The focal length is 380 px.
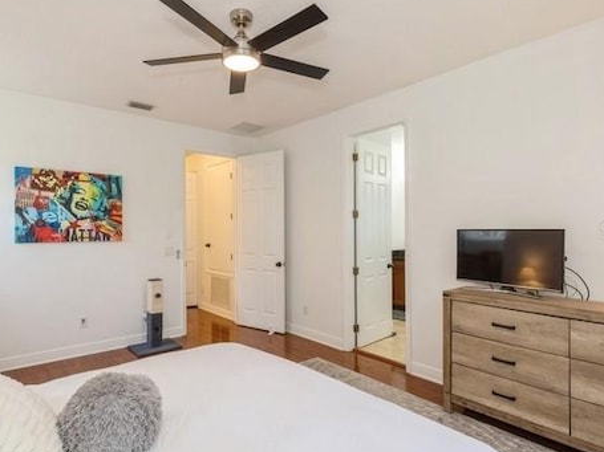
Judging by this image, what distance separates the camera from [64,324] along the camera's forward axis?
3671mm

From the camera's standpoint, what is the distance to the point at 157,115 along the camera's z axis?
4221 millimetres

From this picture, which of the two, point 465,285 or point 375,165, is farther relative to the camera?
point 375,165

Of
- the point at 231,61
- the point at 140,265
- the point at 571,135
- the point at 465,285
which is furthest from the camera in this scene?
the point at 140,265

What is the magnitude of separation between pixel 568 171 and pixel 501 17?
43.8 inches

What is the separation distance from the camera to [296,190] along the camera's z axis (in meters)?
4.75

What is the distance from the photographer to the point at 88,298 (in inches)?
151

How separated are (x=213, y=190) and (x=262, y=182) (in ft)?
4.77

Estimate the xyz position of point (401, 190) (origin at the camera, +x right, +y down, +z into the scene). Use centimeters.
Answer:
(161, -58, 633)

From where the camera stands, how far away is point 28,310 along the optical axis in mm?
3462

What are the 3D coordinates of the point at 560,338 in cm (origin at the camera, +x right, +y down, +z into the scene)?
(149, 66, 230)

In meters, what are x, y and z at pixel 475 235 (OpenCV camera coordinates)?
(1.29, 0.07, 2.93)

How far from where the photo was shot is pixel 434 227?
339 cm

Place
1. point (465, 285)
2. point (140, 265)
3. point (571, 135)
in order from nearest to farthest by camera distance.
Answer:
1. point (571, 135)
2. point (465, 285)
3. point (140, 265)

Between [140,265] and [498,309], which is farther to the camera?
[140,265]

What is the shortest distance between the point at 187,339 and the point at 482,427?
10.3 ft

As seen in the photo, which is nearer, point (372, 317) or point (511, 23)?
point (511, 23)

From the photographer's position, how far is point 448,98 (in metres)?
3.29

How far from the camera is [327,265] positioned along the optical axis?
4.38 m

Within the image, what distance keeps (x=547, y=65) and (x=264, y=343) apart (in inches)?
143

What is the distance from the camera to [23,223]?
135 inches

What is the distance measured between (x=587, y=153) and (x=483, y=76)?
0.94 metres

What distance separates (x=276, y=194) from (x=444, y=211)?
2.13 meters
